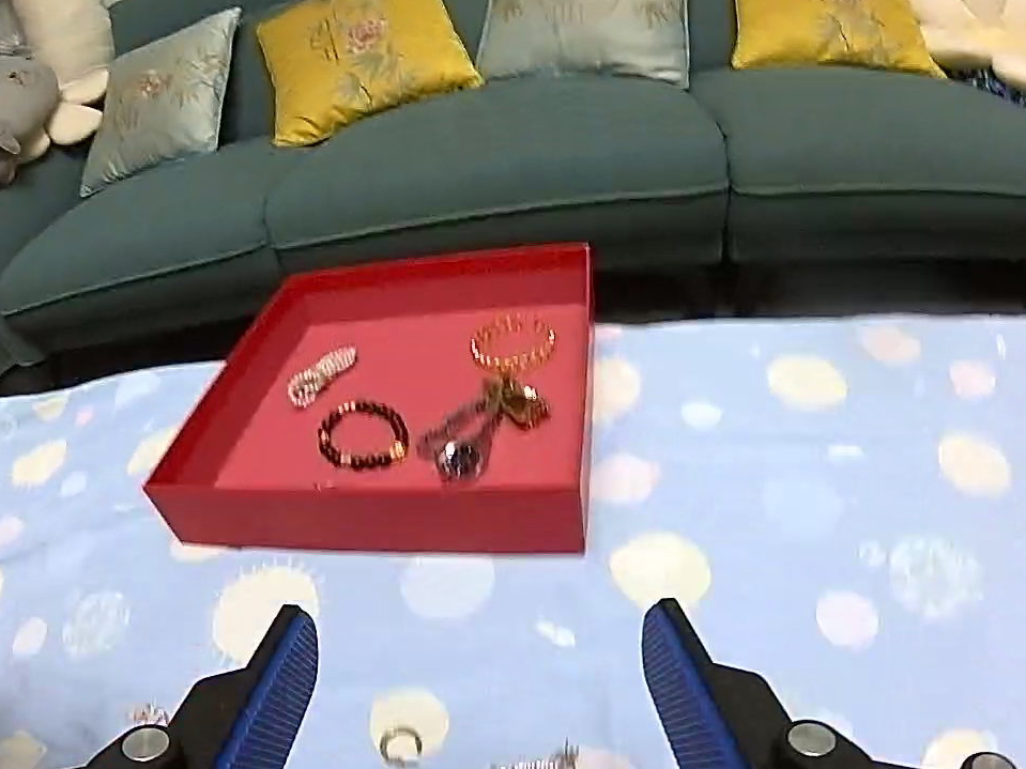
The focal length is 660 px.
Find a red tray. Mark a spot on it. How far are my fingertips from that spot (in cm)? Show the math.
Where the fingertips would meet: at (481, 620), depth ≈ 12.9 cm
Red tray: at (216, 494), depth ≈ 32.4 cm
Forward = object depth - fingertip depth = 32.4 - 12.9 = 19.5 cm
Right of the fingertips ≈ -13.6 cm
Down from the fingertips ≈ -0.7 cm
Straight-line distance = sqrt(forward^2 + right^2 + down^2) = sqrt(19.5^2 + (-13.6)^2 + (-0.7)^2) = 23.8 cm
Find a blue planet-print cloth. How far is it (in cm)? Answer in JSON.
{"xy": [959, 534], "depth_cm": 26.3}
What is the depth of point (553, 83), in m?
1.061
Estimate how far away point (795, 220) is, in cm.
82.9
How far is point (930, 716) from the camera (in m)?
0.203
